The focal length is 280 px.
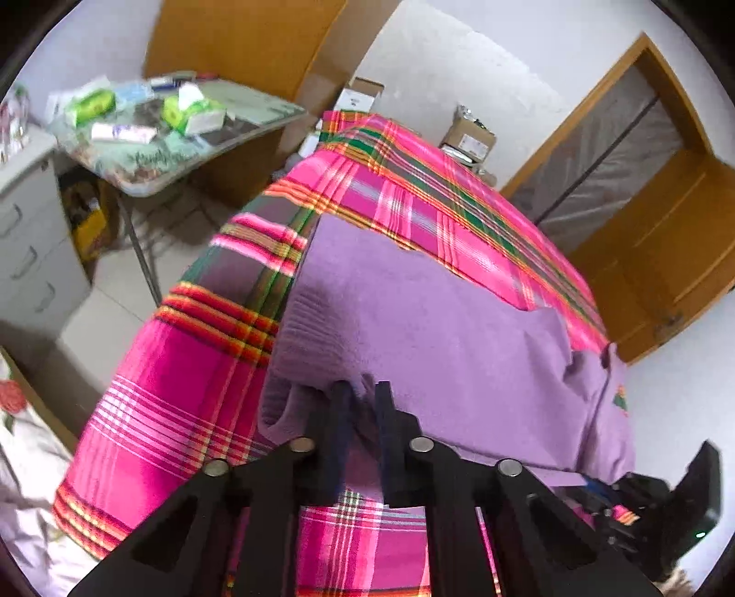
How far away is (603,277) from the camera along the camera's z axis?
1.264 m

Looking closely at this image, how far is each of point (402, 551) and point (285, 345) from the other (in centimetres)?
13.6

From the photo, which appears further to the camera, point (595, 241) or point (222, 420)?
point (595, 241)

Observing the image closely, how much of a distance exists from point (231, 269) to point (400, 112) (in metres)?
1.382

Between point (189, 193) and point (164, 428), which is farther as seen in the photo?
point (189, 193)

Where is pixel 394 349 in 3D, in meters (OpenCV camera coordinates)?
(0.016, 0.020, 0.161)

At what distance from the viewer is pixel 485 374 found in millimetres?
194

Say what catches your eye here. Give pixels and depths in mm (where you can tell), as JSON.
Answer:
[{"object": "folding table", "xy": [170, 158], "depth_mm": 348}, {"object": "door", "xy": [666, 230]}, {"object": "grey drawer cabinet", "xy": [27, 238]}, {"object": "purple fleece garment", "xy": [436, 330], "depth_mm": 186}]

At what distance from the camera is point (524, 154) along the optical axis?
43.54 inches

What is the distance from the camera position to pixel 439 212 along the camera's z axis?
34.6 cm

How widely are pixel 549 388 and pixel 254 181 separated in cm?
115.9

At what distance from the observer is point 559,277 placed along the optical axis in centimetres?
51.8

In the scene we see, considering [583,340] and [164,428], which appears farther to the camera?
[583,340]

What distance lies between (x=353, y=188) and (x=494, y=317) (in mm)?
192

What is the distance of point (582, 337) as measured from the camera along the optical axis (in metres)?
0.420

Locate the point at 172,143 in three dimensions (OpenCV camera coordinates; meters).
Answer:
(-0.366, -0.324, 0.366)

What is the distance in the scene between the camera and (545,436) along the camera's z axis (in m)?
0.195

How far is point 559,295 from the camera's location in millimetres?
452
